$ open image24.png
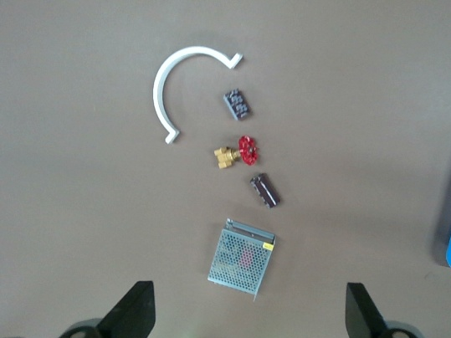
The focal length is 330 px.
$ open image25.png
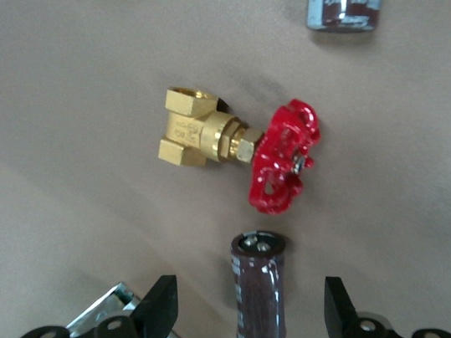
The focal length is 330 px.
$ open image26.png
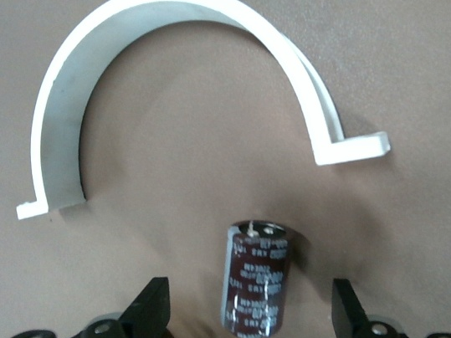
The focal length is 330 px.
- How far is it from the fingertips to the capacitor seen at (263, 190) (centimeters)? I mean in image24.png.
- About 42.1 centimetres.
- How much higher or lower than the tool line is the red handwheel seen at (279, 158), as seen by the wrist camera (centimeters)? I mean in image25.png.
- Approximately 7.3 centimetres up.
